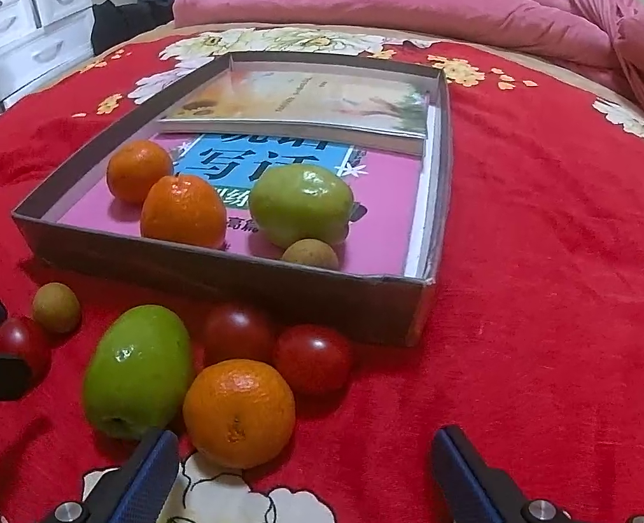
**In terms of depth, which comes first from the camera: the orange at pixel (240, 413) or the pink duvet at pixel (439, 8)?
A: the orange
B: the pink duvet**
A

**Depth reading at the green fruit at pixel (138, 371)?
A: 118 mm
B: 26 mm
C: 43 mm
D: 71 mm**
A

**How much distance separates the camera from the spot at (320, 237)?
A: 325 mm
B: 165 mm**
B

